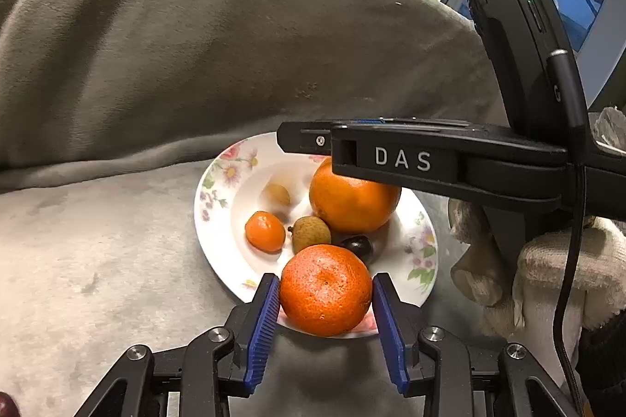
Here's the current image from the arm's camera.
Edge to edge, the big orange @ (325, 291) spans 3.8 centimetres.
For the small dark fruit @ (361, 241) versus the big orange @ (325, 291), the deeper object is the small dark fruit.
